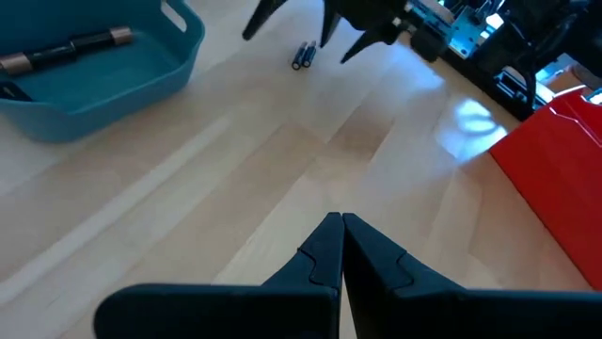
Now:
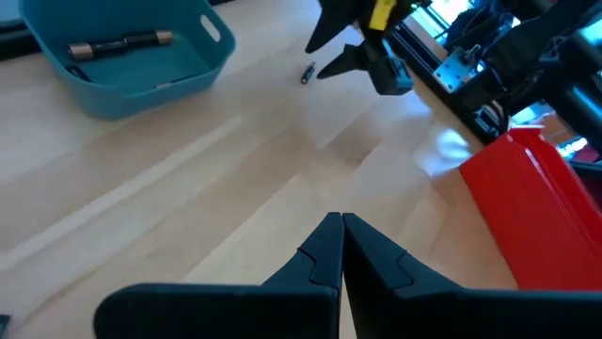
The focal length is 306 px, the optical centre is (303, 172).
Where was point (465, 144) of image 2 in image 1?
[488, 114]
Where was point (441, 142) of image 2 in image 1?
[462, 116]
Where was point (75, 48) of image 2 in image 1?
[6, 61]
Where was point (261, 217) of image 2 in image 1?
[264, 235]
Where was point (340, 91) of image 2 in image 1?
[339, 73]
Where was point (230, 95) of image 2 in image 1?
[211, 93]
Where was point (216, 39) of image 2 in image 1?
[183, 28]
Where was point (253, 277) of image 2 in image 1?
hidden
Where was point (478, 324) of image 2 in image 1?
on the gripper
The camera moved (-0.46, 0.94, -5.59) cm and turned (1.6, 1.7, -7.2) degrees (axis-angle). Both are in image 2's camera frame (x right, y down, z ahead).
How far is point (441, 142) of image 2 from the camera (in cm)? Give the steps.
Match in image 1: (462, 116)
Lens distortion: small
Corrected for the turn = (462, 116) rotated by (-1.6, -1.7, 7.2) degrees = (455, 145)
Shift in x = 455 − 441 = 14 px
Pixels from centre = 455 − 303 = 152 px
Depth = (focal length × move right − pixels from centre × move ahead) ÷ shift = (306 × (-0.46) − 152 × (-5.59)) ÷ 14 = (-140.76 − (-849.68)) ÷ 14 = 708.92 ÷ 14 = 50.6 cm
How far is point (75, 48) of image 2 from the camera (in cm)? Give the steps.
Match in image 1: (6, 61)
Lens distortion: small
Corrected for the turn = (6, 61) rotated by (-1.6, -1.7, 7.2) degrees = (8, 30)
Shift in x = 8 − 75 = -67 px
Pixels from centre = 8 − 303 = -295 px
Depth = (focal length × move right − pixels from centre × move ahead) ÷ shift = (306 × (-0.46) − (-295) × (-5.59)) ÷ (-67) = (-140.76 − 1649.05) ÷ (-67) = -1789.81 ÷ (-67) = 26.7 cm
